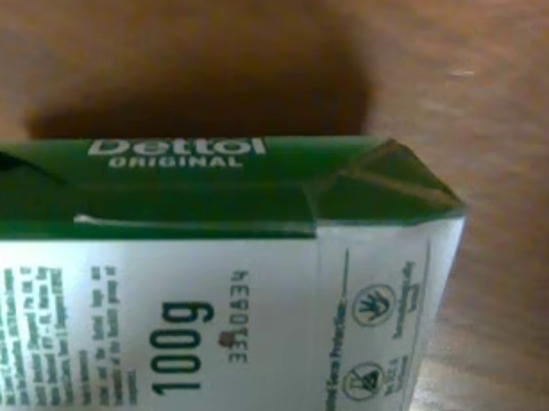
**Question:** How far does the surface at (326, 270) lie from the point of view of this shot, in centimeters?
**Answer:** About 5.4 cm.

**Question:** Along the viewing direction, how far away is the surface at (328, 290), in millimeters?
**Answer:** Depth: 55 mm.

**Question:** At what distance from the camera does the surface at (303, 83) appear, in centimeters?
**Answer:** I'd say 7.7 cm.

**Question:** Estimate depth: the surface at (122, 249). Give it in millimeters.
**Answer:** 50 mm from the camera.

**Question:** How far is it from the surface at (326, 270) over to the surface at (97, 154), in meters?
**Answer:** Straight line: 0.027 m.

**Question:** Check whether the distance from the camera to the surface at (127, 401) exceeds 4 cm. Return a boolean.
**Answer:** True

